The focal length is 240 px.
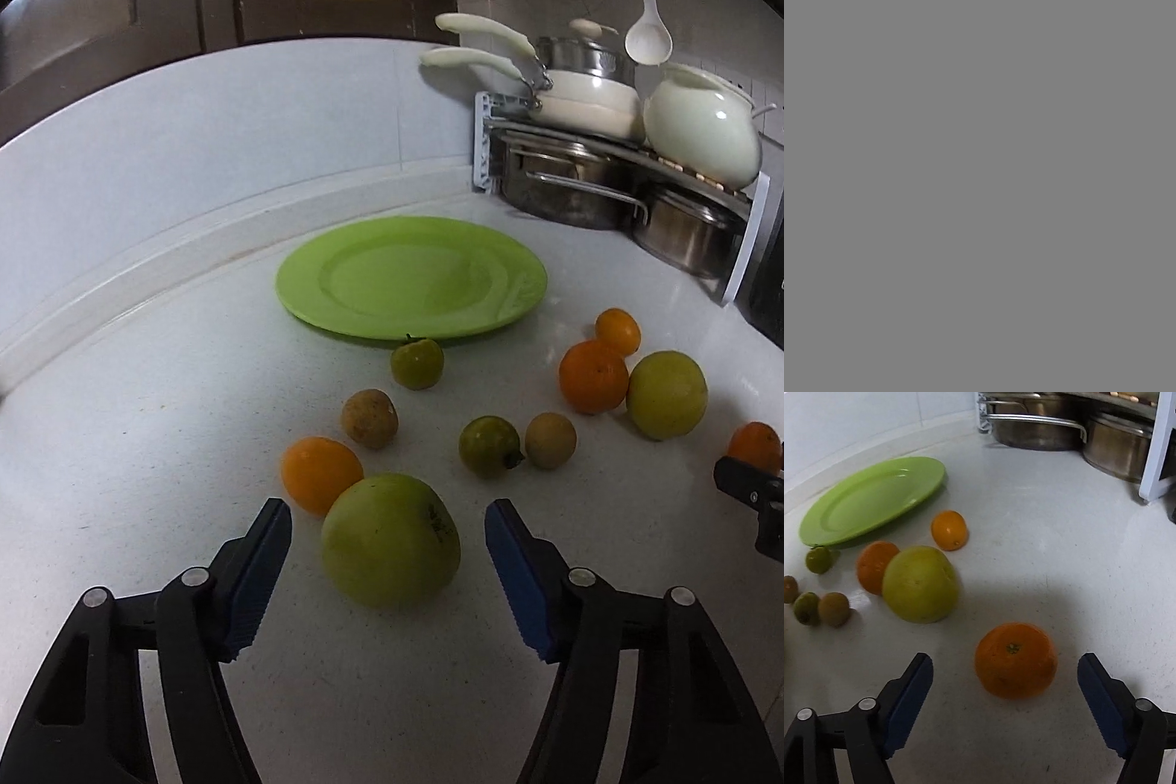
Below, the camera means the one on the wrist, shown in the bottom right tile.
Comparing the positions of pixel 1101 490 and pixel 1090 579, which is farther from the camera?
pixel 1101 490

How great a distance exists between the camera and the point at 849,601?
0.610 feet

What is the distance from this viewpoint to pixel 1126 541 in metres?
0.196

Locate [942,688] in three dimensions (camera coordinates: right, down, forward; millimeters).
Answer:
(-23, 60, 134)

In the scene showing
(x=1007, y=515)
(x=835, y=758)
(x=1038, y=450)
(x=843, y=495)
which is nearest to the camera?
(x=835, y=758)

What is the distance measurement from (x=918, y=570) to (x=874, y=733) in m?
0.091

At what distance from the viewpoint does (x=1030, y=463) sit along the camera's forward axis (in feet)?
1.074

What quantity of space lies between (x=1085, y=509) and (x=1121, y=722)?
9.03 inches

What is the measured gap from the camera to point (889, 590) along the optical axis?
139 millimetres

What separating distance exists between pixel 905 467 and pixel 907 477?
2.8cm

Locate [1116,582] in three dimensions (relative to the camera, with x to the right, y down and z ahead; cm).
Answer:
(10.8, -0.4, 16.7)

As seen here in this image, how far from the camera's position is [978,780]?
0.096 metres

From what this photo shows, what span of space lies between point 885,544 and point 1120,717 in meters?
0.180

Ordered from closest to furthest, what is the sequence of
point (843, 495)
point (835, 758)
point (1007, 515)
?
point (835, 758) → point (1007, 515) → point (843, 495)

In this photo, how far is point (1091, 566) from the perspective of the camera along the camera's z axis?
7.14 inches

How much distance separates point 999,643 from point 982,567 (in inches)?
3.63

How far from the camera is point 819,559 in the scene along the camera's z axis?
0.670ft

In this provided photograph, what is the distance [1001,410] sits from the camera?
1.076 feet

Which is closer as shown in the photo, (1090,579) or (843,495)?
(1090,579)

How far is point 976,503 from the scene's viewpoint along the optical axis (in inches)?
10.14

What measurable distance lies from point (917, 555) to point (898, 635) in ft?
0.199

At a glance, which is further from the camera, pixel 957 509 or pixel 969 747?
pixel 957 509

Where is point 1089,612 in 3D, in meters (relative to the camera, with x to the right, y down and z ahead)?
(0.076, 0.017, 0.154)
